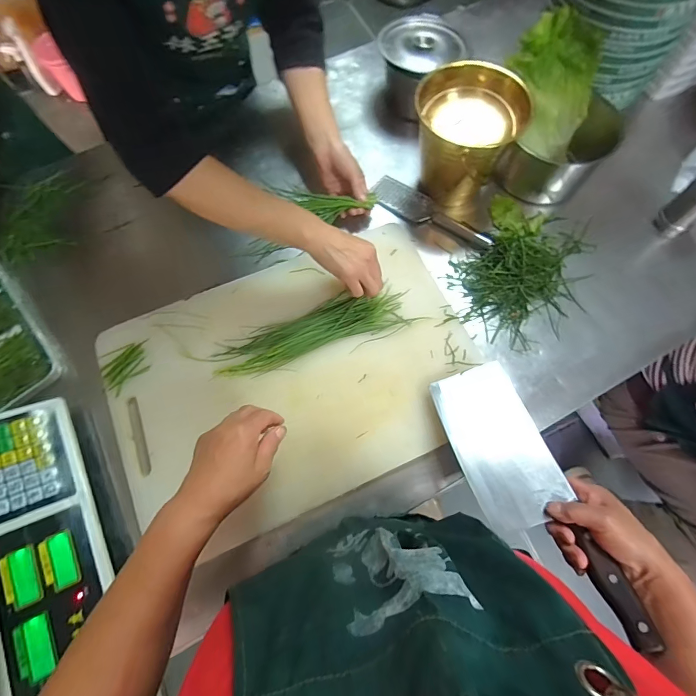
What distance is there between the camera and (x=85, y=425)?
52.1 cm

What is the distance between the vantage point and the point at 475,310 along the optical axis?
0.554m

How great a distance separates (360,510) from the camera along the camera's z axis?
1.621 ft

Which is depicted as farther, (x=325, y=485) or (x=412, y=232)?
(x=412, y=232)

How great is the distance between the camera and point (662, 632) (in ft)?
1.126

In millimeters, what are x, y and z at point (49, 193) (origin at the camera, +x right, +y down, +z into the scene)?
(-480, -248, 621)

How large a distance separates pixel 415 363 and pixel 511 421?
0.134 meters

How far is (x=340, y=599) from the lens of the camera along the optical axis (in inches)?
9.84

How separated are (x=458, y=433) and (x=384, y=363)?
12.8cm

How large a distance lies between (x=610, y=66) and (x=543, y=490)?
0.650m

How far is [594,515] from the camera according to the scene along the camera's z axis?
0.365m

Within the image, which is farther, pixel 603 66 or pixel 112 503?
pixel 603 66

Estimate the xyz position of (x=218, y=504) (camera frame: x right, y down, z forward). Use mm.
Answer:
(-112, 136, 336)

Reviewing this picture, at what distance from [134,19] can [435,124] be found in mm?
399

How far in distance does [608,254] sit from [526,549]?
0.452 metres

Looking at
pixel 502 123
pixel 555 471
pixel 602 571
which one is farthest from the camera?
pixel 502 123

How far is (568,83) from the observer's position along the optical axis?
23.55 inches

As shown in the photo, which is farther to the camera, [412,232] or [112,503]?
[412,232]

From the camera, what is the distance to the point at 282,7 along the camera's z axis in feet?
1.910

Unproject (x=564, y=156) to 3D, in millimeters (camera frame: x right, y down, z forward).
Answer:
(359, -318, 643)

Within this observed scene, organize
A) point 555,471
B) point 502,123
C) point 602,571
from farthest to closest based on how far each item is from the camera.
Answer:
point 502,123 → point 555,471 → point 602,571

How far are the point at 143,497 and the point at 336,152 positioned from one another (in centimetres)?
54.7

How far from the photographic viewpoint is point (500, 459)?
0.434 m
